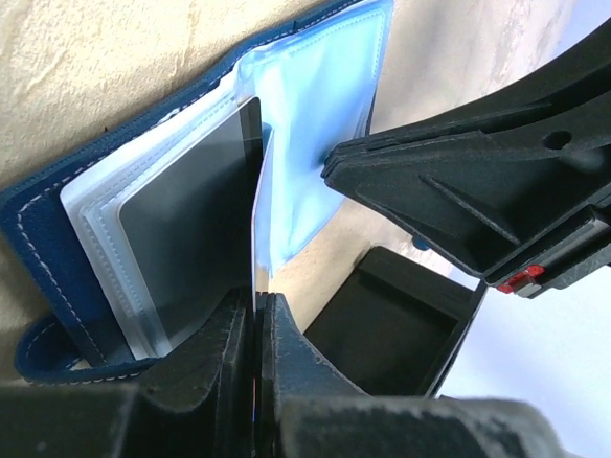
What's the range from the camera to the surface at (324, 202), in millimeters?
208mm from the camera.
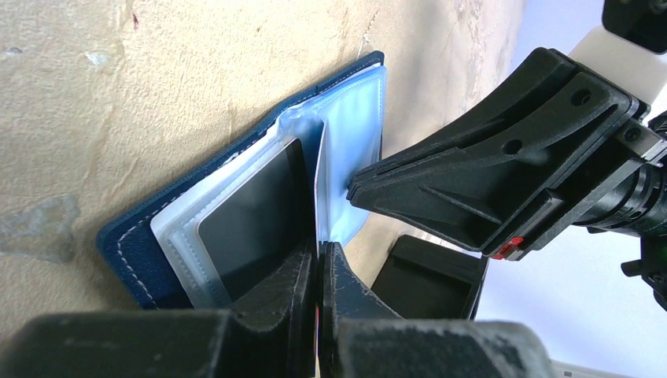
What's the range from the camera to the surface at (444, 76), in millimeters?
322mm from the camera.
